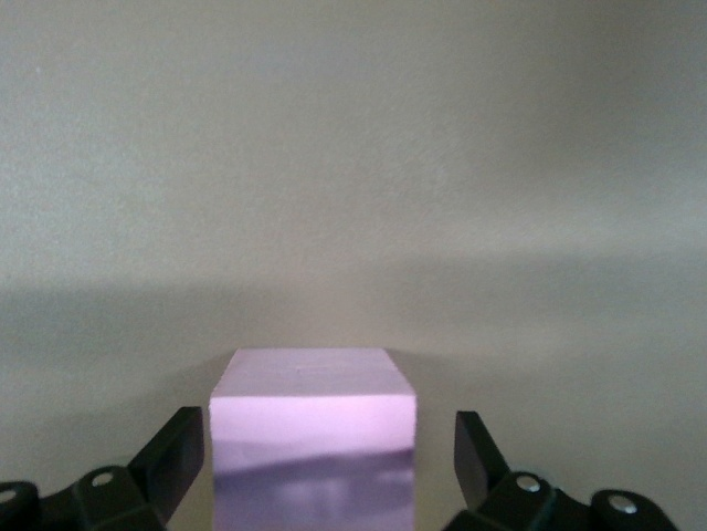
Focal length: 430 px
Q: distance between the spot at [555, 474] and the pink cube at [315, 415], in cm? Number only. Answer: 14.5
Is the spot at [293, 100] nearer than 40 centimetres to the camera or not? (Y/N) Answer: Y
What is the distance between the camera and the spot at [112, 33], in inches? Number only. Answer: 6.7
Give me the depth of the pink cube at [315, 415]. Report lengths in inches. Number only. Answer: 4.9
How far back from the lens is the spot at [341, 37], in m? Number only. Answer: 0.179
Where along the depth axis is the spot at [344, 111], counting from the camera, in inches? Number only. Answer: 7.1
